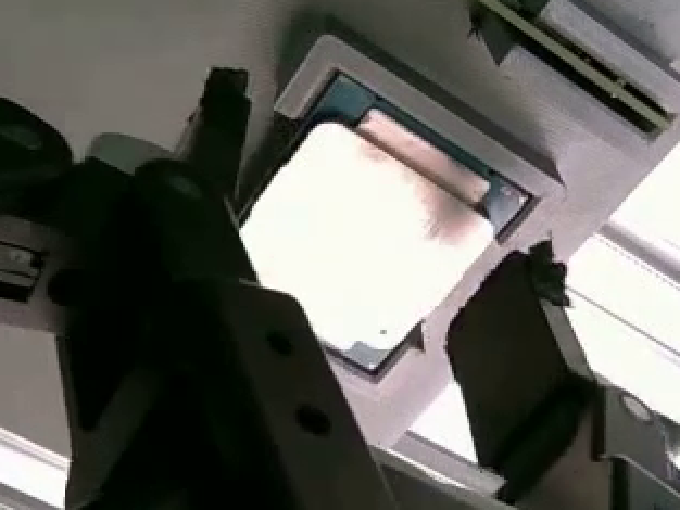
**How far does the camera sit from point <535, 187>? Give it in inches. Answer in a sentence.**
The distance between the lens and point <535, 187> is 6.7 inches.

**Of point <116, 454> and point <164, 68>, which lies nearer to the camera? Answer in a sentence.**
Point <116, 454> and point <164, 68> differ in depth, and the closer of them is point <116, 454>.

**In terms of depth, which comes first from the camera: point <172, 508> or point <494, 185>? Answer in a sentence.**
Depth-wise, of point <172, 508> and point <494, 185>, the nearer is point <172, 508>.

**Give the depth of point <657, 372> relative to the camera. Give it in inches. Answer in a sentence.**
In this image, the depth of point <657, 372> is roughly 8.6 inches.

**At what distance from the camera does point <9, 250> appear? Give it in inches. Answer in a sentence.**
Point <9, 250> is at a depth of 3.8 inches.

